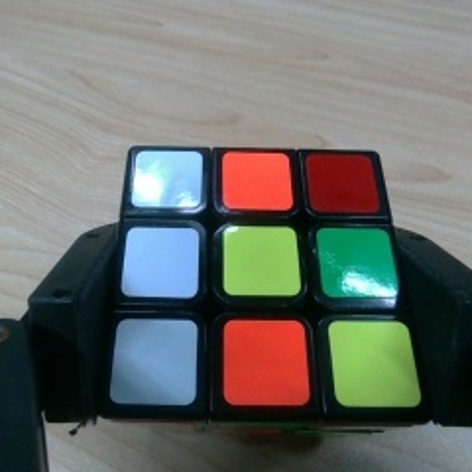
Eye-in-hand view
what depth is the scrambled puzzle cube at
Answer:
Around 8.7 cm
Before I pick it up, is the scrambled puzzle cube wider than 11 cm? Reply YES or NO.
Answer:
NO
